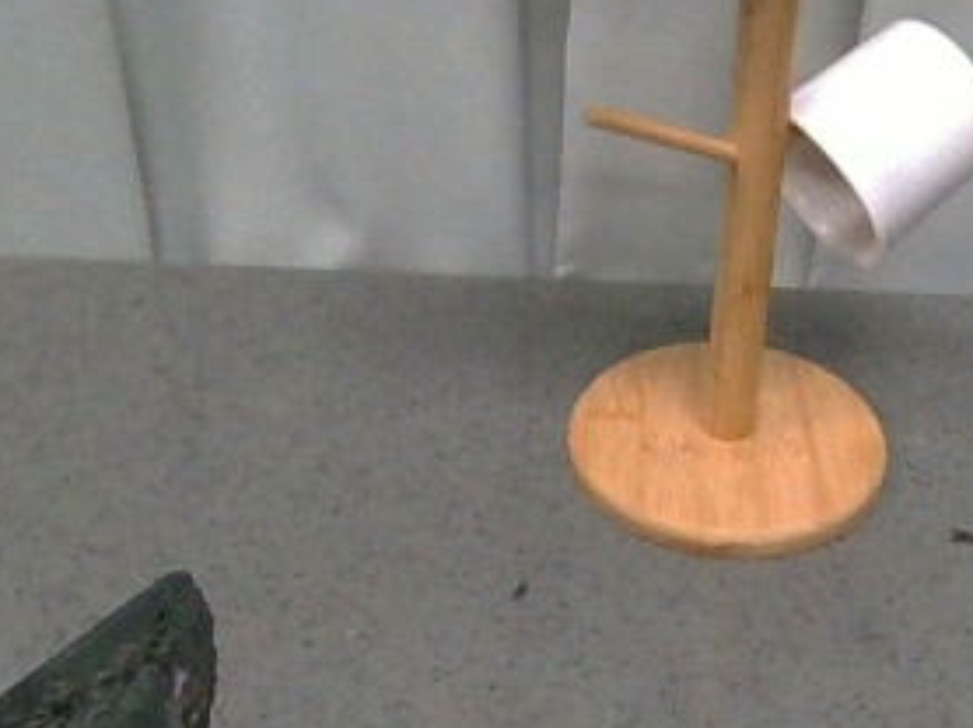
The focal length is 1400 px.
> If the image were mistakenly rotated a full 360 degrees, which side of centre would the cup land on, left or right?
right
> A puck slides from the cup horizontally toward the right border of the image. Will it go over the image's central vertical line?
no
